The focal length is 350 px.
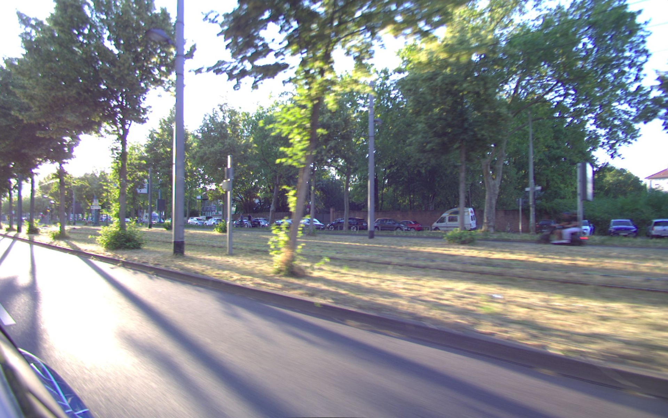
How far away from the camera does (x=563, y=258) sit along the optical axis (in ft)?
34.5

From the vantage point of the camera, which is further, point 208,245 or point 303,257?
point 208,245

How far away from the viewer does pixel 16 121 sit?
17168mm

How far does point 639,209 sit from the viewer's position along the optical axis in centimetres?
3366

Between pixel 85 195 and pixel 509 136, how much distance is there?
195 feet

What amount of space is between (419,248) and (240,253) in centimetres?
706

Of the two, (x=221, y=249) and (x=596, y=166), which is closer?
(x=221, y=249)

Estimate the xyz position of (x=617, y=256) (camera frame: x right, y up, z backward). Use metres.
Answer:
(9.18, -1.52, -11.03)

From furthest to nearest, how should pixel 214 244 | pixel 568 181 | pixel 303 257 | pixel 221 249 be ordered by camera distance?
pixel 568 181 > pixel 214 244 > pixel 221 249 > pixel 303 257

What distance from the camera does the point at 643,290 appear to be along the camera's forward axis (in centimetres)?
604

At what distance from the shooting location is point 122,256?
11377 millimetres

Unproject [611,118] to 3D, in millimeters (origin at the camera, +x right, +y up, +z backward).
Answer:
(20677, 6365, -25398)

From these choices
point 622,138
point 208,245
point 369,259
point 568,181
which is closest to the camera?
point 369,259

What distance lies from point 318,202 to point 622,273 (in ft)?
182

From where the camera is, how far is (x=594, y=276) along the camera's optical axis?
7.37m

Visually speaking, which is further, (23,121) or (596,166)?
(596,166)

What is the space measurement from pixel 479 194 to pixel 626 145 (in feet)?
72.5

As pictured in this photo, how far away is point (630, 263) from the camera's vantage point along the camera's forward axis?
9.10m

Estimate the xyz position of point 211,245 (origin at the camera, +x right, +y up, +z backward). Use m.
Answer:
(-5.73, -1.75, -16.90)

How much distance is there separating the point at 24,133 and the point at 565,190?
61596mm

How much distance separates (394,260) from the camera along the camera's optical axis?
32.6 feet

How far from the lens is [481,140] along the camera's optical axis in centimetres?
1613

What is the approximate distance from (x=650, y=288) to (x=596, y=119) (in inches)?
1116
